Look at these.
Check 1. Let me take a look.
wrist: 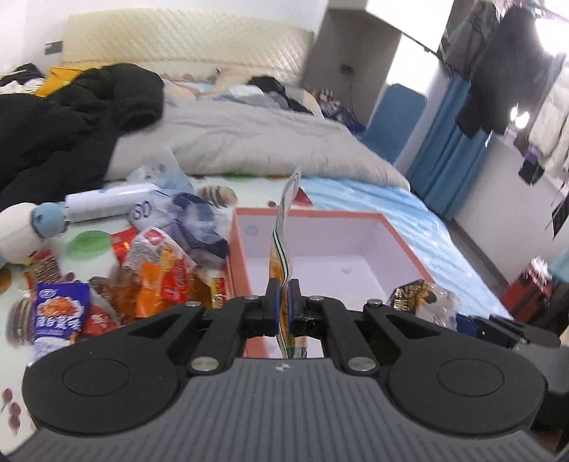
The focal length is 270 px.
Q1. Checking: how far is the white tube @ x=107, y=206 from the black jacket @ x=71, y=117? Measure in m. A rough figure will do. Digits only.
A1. 0.28

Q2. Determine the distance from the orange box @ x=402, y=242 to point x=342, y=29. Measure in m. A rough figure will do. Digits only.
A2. 1.91

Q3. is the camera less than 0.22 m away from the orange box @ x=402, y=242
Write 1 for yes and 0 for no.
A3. 0

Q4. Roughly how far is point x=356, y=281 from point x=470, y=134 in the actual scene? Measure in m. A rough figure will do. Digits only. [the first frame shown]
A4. 1.22

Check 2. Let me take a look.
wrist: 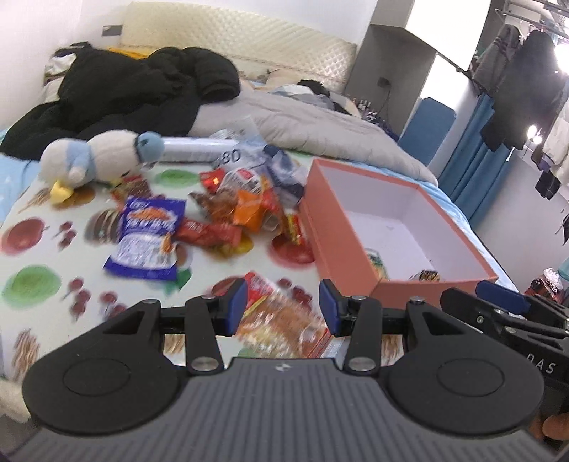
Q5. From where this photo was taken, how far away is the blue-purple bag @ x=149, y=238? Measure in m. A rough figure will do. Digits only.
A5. 0.37

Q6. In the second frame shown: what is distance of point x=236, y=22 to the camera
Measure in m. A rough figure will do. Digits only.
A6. 1.46

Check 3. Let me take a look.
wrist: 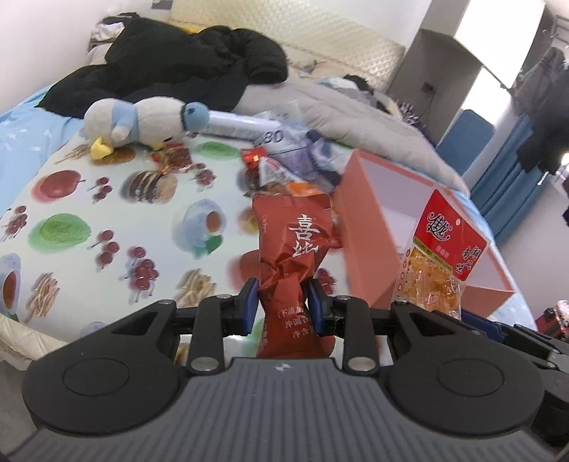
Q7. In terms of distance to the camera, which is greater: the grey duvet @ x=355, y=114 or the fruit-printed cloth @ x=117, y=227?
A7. grey duvet

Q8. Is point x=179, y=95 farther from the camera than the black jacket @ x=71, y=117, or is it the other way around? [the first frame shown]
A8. point x=179, y=95

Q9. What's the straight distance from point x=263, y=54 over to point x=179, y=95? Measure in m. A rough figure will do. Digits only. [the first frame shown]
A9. 0.98

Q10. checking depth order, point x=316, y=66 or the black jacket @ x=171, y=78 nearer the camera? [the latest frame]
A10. black jacket @ x=171, y=78

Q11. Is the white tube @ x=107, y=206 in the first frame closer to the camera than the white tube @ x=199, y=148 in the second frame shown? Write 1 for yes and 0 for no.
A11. 1

